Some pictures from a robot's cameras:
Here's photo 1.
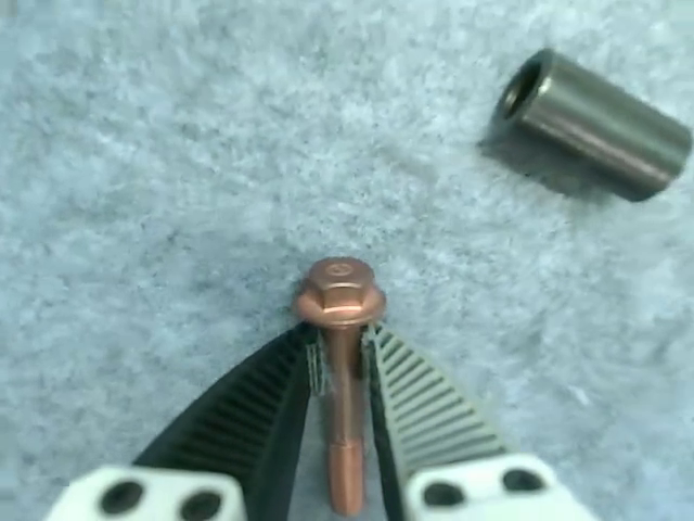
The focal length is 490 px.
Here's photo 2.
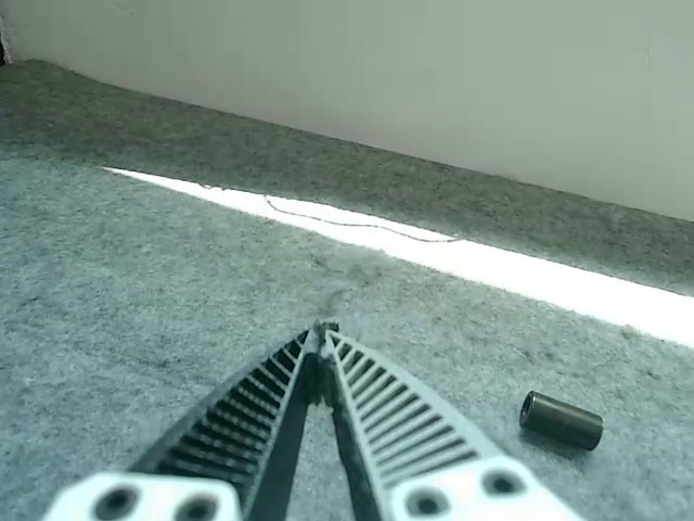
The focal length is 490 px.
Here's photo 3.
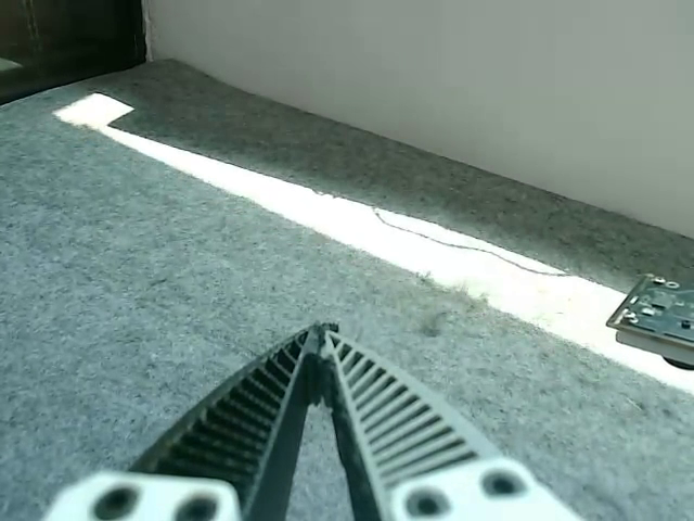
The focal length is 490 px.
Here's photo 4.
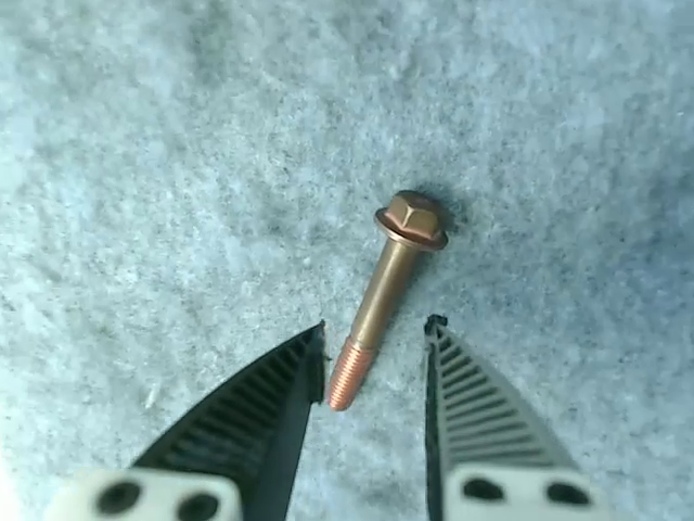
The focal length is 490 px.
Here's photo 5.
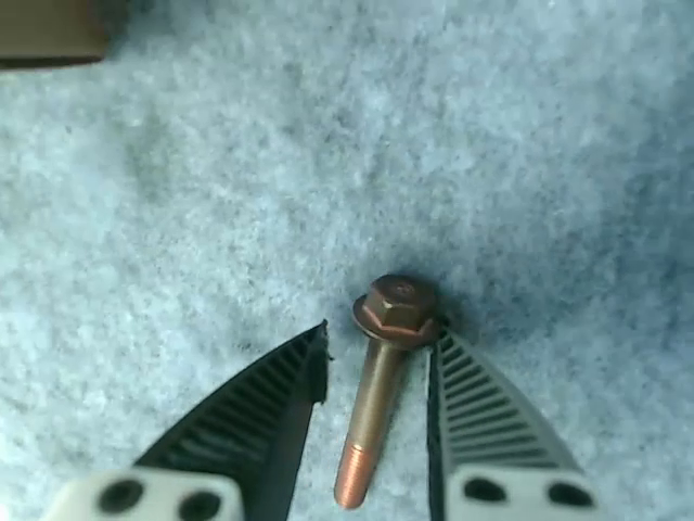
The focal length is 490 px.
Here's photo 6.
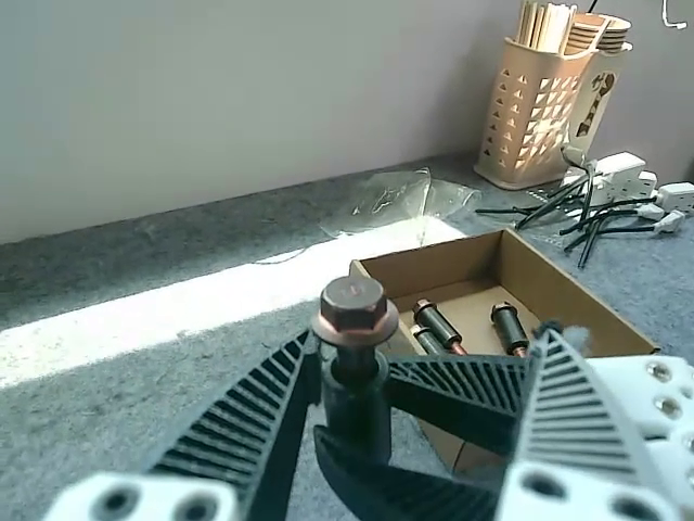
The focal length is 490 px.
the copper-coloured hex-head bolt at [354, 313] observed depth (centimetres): 10.9
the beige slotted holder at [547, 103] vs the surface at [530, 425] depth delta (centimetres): 45.1
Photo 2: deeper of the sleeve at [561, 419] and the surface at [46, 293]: surface at [46, 293]
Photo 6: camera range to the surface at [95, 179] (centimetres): 44.7
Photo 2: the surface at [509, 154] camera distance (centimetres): 44.7
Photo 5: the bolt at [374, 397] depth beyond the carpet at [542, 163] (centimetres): 2.0
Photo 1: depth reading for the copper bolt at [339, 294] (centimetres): 10.4
